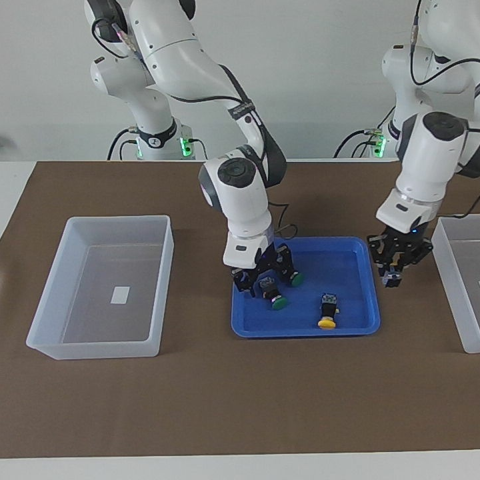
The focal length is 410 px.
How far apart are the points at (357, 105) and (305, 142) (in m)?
0.309
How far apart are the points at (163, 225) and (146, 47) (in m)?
0.400
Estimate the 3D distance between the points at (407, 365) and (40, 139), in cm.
189.7
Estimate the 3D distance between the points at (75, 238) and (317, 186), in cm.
64.8
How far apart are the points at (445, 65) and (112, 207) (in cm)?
89.1
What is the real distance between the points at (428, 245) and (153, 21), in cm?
80.2
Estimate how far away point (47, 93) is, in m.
1.722
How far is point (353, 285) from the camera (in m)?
0.940
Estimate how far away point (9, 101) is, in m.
1.738
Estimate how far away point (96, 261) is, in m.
1.022
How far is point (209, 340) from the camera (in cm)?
90.9
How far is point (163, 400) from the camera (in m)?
0.833
